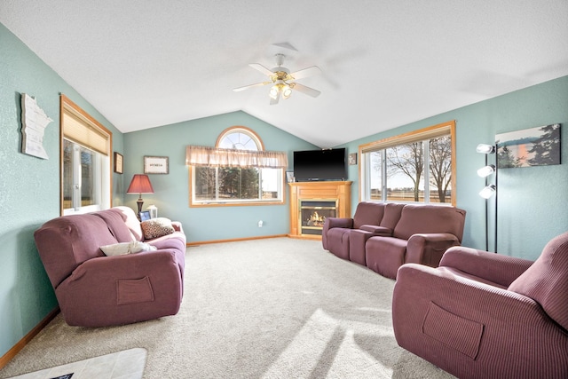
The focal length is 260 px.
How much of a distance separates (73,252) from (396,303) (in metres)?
2.33

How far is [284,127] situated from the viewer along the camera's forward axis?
577 cm

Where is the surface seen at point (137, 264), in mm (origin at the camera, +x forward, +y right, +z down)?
(2029, -1148, 590)

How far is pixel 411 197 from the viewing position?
4.38 meters

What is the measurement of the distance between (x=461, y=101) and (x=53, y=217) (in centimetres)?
453

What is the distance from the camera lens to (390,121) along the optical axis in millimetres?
4203

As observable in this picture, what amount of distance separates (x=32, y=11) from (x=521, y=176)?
4.27 metres

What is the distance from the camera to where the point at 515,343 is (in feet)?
3.76

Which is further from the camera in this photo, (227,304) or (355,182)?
(355,182)

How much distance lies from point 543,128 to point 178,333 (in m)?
3.75

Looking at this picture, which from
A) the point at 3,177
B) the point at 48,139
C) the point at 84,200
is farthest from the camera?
the point at 84,200

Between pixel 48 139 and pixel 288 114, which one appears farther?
pixel 288 114

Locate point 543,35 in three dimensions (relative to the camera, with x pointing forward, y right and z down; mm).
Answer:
(2000, 2000, -1190)

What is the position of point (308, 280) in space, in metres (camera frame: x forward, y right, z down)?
(3.12, 0.29, 1.09)

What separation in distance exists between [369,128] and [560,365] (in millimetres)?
4076

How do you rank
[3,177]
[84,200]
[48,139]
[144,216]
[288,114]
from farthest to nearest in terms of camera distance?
[288,114] → [144,216] → [84,200] → [48,139] → [3,177]

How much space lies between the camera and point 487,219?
3.04 m

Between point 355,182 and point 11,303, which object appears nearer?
point 11,303

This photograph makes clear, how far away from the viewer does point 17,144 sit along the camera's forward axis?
5.86 ft

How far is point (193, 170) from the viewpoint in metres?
5.18

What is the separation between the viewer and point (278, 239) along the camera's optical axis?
564 centimetres

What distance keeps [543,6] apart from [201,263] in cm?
435

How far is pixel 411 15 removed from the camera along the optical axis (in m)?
2.05
